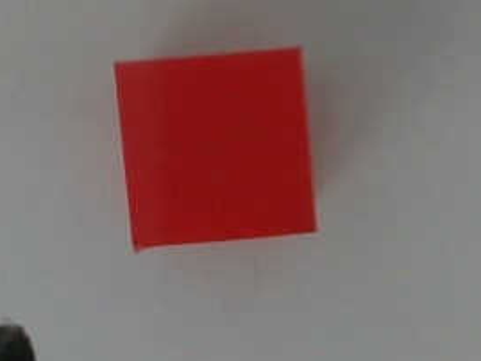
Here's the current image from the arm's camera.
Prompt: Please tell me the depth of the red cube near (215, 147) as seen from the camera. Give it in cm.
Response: 21.2

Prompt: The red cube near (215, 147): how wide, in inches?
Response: 1.9

